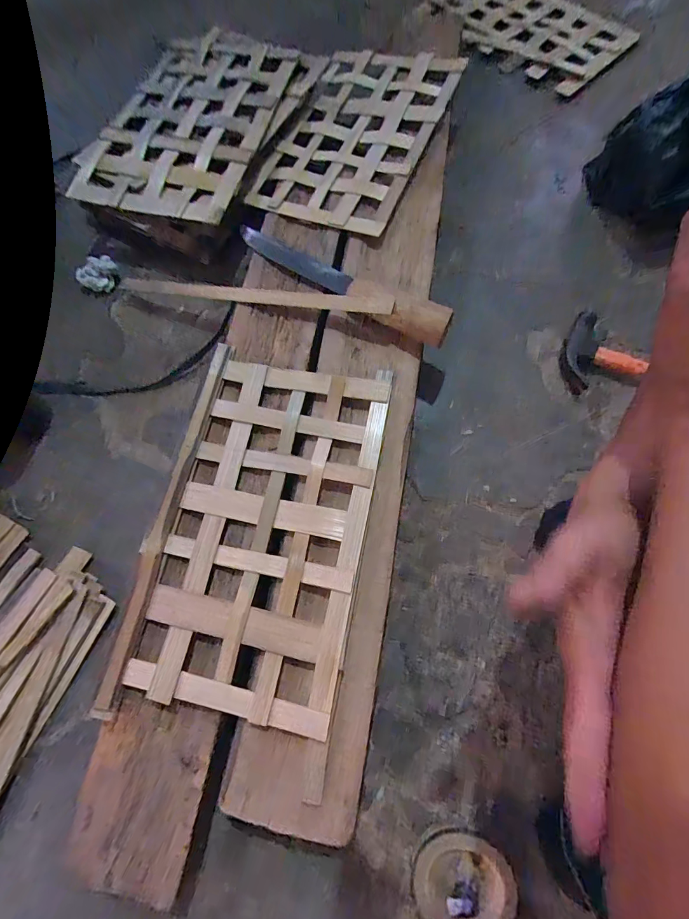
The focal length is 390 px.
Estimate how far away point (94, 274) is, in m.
0.554
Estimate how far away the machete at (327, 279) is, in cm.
47.2
